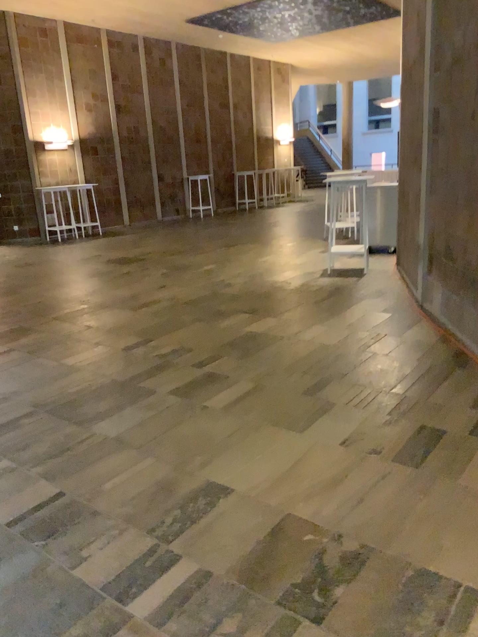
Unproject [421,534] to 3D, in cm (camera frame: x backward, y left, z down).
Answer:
(-211, -73, 89)

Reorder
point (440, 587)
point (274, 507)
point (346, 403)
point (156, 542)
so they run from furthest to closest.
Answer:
1. point (346, 403)
2. point (274, 507)
3. point (156, 542)
4. point (440, 587)

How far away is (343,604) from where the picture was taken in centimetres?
180

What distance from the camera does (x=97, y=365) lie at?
13.5 ft

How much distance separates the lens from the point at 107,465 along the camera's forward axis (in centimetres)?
273

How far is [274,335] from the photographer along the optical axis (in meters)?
4.60

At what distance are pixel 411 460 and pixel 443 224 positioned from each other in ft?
8.63

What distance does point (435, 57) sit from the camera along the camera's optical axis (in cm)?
424

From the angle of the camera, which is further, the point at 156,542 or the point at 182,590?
the point at 156,542

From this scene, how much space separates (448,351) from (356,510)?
2.15 m

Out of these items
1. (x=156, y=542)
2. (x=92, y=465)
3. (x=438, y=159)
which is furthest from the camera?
(x=438, y=159)

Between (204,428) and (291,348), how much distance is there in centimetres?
141

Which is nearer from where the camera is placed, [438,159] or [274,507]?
[274,507]

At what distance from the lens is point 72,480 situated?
260 cm

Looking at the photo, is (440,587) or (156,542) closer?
(440,587)

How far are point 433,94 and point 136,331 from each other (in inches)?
128

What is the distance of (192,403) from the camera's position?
3410mm

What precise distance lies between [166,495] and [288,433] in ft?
2.72

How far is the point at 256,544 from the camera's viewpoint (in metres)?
2.10

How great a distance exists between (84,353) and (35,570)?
2.50 metres

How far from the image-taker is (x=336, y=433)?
2.94 metres

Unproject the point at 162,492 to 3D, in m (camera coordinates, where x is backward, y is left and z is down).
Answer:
(-2.47, 0.36, 0.85)

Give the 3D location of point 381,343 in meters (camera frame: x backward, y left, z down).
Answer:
(-4.26, -1.15, 0.26)
